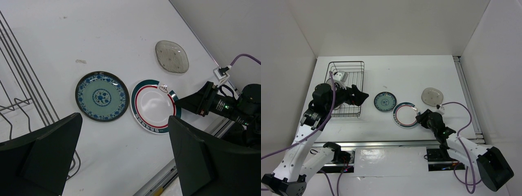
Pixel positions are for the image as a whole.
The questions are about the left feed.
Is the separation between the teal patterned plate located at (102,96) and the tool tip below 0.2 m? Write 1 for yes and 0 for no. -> 0
